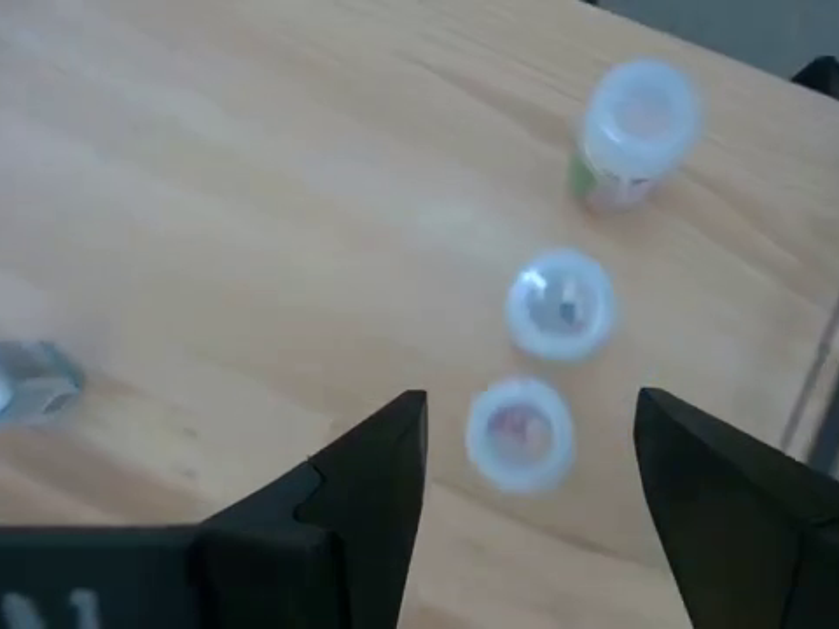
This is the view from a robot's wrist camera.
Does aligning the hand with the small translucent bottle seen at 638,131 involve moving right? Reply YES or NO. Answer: YES.
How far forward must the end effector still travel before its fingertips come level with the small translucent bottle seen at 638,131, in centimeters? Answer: Along the tool axis, the small translucent bottle seen at 638,131 sits beyond the tool tip by 8.1 centimeters.
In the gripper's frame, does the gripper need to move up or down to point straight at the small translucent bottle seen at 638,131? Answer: In the gripper's own frame, the vertical direction toward the small translucent bottle seen at 638,131 is up.
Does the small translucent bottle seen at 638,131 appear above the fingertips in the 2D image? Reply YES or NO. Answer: YES.
